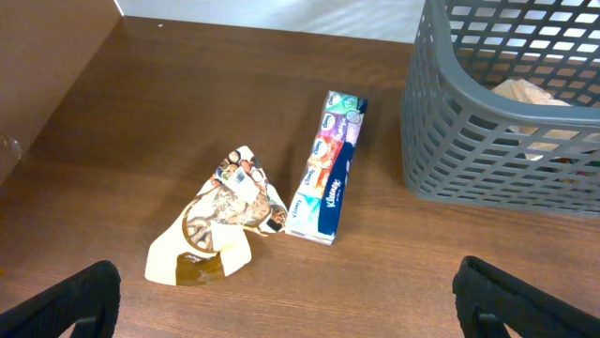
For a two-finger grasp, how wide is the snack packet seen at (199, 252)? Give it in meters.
0.118 meters.

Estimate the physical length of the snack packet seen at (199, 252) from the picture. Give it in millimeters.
193 millimeters.

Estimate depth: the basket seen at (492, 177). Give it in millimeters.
383 millimeters.

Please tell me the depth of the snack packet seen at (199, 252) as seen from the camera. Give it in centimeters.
42.5 centimeters.

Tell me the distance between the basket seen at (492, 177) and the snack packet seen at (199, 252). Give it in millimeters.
401 millimeters.

